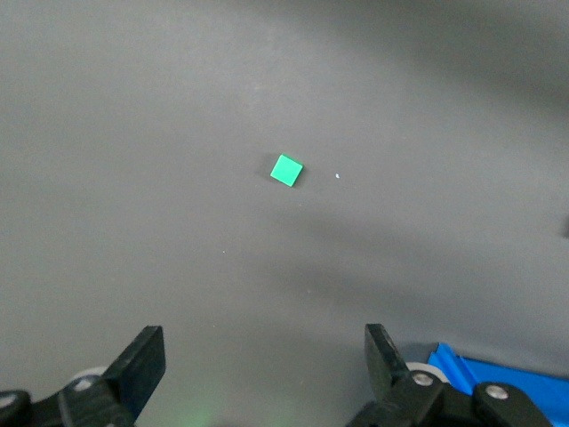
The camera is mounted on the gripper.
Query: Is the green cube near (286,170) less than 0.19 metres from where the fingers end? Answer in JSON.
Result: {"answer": false}
